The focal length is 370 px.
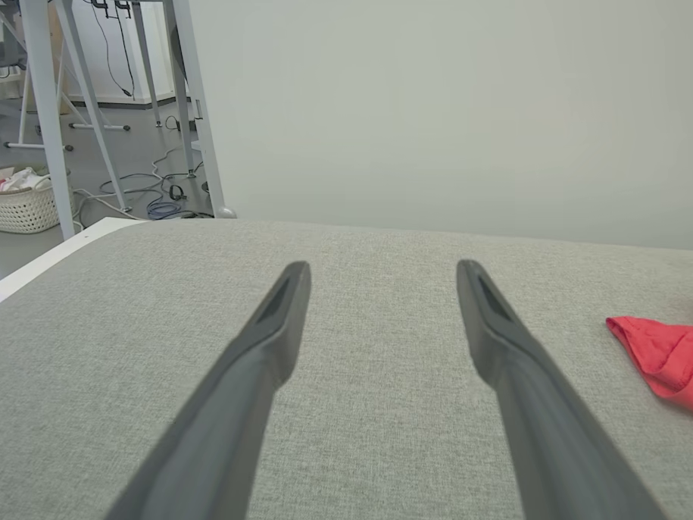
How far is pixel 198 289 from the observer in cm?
33.9

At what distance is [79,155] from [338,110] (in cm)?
180.8

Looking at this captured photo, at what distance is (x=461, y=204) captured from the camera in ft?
2.096

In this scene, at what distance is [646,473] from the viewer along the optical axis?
19.1 cm

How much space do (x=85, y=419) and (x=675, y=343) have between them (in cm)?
41.0

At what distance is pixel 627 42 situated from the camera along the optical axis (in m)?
0.456

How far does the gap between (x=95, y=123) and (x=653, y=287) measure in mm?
1448

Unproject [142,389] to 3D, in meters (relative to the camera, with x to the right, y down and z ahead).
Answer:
(-0.134, 0.085, 0.250)

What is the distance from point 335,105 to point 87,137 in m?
2.121

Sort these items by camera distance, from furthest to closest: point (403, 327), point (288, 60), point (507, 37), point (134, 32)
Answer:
1. point (134, 32)
2. point (288, 60)
3. point (507, 37)
4. point (403, 327)

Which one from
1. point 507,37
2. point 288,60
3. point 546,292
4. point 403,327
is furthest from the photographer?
point 288,60

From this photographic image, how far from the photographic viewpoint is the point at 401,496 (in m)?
0.191

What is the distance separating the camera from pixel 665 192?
1.797 feet

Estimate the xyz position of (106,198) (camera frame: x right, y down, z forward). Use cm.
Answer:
(-89.1, -23.1, 139.6)

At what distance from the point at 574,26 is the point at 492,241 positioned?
32.8 centimetres

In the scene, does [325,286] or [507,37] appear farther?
[507,37]

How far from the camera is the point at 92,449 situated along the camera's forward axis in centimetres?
21.6

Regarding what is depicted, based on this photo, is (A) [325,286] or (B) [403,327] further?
(A) [325,286]

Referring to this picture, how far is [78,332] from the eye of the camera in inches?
11.72

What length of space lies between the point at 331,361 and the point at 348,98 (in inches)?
18.34

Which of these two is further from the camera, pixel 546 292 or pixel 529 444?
pixel 546 292

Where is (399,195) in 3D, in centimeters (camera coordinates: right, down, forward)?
(9.6, -11.8, 65.9)

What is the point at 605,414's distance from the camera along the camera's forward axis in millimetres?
221
